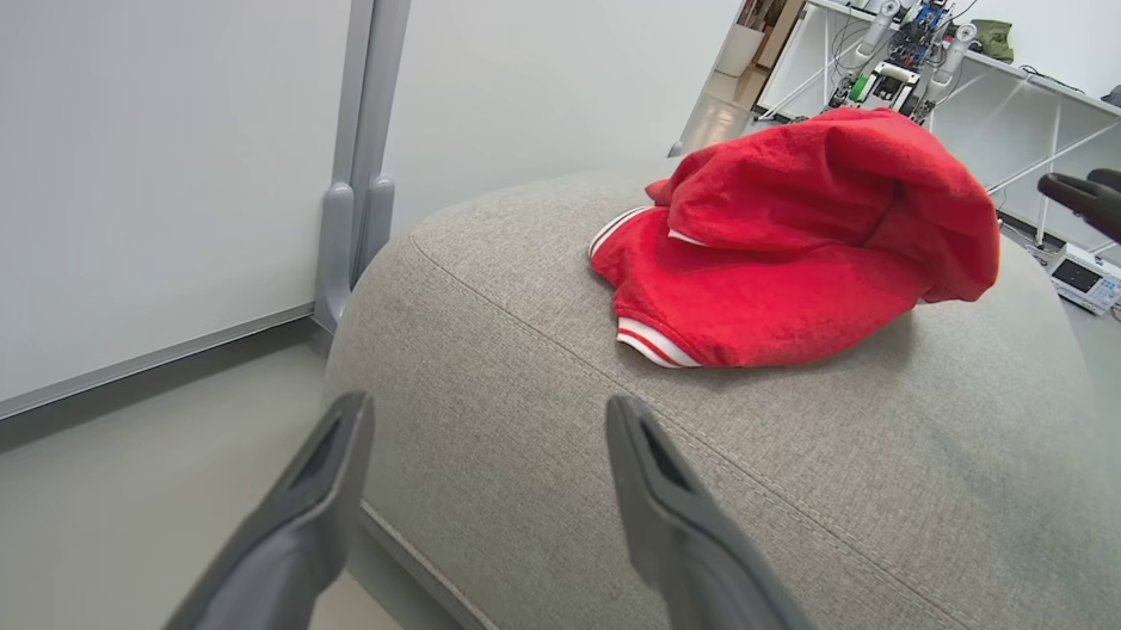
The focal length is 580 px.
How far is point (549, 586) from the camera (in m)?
0.371
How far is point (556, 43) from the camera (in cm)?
82.6
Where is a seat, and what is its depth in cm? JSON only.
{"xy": [842, 506], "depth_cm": 29.4}
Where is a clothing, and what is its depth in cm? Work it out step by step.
Location: (793, 255)
Opposite edges: (754, 133), (835, 354)
Size in pixels = sqrt((835 - 754)**2 + (354 - 133)**2) = 235 px
Real size ~ 13.2 cm
Distance from the camera = focal length * real size / size in pixels = 580 * 13.2 / 235 = 32.6 cm
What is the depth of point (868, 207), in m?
0.320
